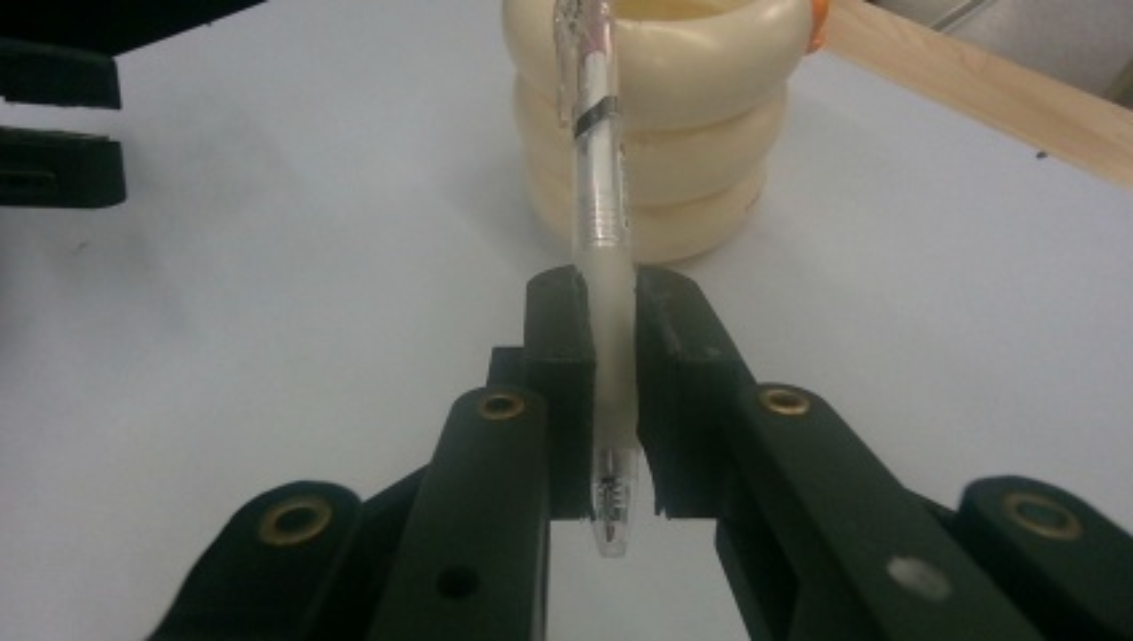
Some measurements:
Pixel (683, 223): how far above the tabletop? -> 1.1 inches
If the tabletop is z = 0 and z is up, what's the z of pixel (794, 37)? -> 3.5 inches
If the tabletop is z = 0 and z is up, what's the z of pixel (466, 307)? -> 0.0 inches
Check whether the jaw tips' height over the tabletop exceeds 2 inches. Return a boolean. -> True
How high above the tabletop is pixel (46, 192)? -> 2.4 inches
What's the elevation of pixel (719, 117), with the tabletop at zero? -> 2.9 inches
